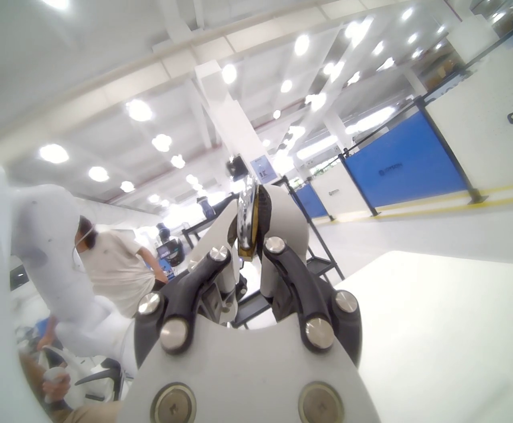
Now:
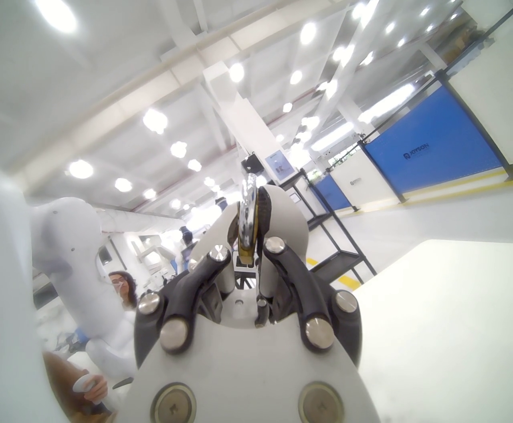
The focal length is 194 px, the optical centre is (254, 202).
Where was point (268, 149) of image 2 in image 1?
[254, 153]
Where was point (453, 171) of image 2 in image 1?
[422, 190]
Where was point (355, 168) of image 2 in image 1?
[334, 179]
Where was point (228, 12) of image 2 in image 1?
[226, 13]
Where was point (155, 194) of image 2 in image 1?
[132, 187]
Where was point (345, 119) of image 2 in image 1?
[329, 132]
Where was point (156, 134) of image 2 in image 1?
[140, 125]
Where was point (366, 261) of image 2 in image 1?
[337, 267]
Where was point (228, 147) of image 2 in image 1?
[213, 146]
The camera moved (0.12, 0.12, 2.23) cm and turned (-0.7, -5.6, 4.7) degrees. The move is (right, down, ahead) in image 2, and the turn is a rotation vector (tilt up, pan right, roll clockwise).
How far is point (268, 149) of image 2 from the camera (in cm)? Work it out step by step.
Match in image 1: (254, 153)
Lens distortion: small
With the camera's turn undone = (254, 153) rotated by (0.7, 5.6, -4.7) degrees = (269, 150)
Shift in x = 269 - 268 = 1 px, too small to triangulate
Depth ≈ 346.2 cm
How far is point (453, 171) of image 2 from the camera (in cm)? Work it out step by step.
Match in image 1: (422, 190)
Lens distortion: too large to triangulate
Depth ≈ 203.1 cm
